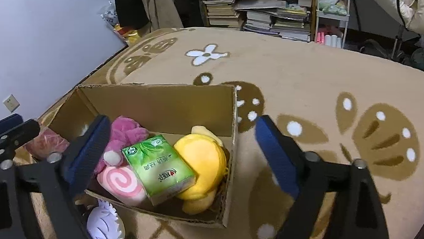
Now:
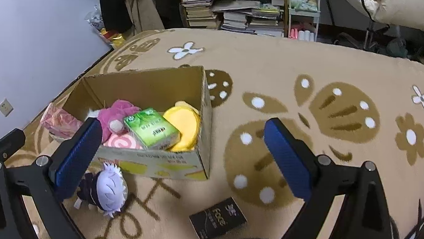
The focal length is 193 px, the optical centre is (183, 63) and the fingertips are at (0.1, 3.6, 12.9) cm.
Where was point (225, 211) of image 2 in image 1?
out of view
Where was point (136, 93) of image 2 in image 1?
[143, 110]
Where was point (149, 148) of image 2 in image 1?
[153, 197]
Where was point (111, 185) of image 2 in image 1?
[104, 229]
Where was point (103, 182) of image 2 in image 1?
[94, 224]
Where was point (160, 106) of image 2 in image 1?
[175, 128]
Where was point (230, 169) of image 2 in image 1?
[255, 216]
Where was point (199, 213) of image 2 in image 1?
out of view
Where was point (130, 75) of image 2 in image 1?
[136, 90]
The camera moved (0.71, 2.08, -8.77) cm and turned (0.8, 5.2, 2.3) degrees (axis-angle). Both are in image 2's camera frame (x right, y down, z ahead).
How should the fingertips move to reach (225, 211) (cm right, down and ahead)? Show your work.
Same point in image 1: out of view, so can't triangulate
Estimated depth ≈ 19.3 cm
Right of the camera ≈ 5.5 cm
Down from the camera ≈ 19.2 cm
Offset = (right, down, depth) - fingertips = (5.5, 19.2, 19.3) - (0.1, 3.6, 12.9) = (5.4, 15.6, 6.4) cm
If I closed now, would that point be between the fingertips? no
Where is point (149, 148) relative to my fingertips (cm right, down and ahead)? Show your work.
Same point in image 1: (153, 197)
Lens distortion: too large to triangulate
Estimated depth ≈ 23.4 cm
Right of the camera ≈ -4.4 cm
Down from the camera ≈ 11.1 cm
Offset = (right, down, depth) - fingertips = (-4.4, 11.1, 23.4) - (0.1, 3.6, 12.9) = (-4.5, 7.5, 10.5) cm
If I closed now, would that point be between the fingertips? no
